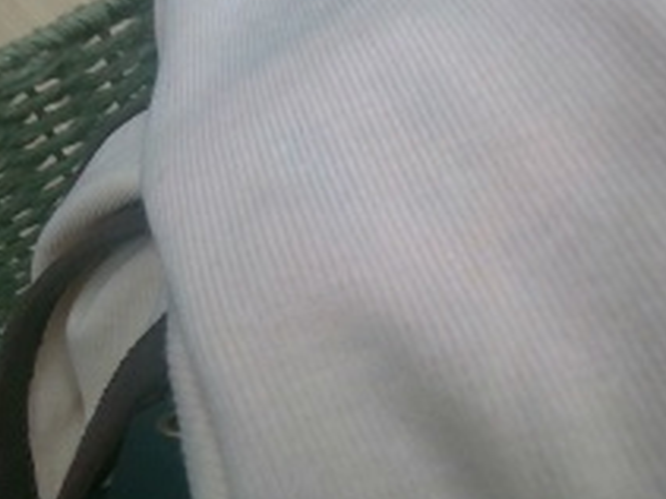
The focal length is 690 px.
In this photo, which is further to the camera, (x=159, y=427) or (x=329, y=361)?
(x=159, y=427)

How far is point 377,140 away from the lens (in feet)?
0.213

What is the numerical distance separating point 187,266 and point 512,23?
1.54 inches

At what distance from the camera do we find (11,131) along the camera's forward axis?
204 millimetres

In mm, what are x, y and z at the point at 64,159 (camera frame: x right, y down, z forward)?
(-88, -29, 227)

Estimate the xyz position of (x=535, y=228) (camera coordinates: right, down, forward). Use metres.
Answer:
(0.018, -0.002, 0.059)

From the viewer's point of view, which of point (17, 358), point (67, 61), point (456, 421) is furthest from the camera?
point (67, 61)

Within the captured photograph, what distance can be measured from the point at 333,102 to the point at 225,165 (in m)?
0.012

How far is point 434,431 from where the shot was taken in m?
0.057

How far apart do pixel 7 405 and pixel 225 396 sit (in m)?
0.073

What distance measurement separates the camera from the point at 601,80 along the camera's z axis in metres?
0.062

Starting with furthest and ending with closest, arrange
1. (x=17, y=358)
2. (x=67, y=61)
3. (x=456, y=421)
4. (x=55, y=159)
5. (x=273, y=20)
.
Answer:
(x=55, y=159)
(x=67, y=61)
(x=17, y=358)
(x=273, y=20)
(x=456, y=421)

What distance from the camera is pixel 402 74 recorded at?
67 millimetres

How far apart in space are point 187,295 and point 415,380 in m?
0.022

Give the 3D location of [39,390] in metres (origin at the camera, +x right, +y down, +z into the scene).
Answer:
(-0.050, 0.024, 0.118)

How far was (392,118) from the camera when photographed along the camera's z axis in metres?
0.065

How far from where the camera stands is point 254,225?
0.064m

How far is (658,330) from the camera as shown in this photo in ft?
0.182

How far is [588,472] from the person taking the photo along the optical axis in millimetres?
54

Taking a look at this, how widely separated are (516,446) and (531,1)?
0.140ft

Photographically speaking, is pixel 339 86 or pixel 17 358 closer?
pixel 339 86

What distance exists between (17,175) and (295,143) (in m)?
0.177
